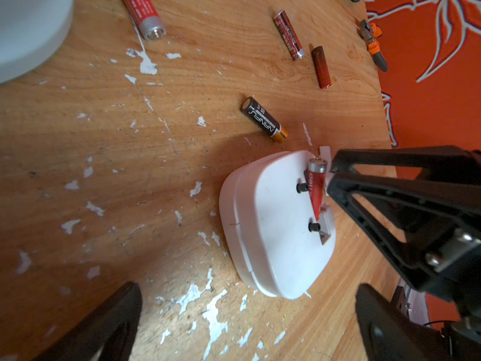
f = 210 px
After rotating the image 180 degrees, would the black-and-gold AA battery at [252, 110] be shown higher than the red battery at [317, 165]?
No.

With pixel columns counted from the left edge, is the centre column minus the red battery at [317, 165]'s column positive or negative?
Negative.

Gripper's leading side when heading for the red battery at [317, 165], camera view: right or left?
Right.

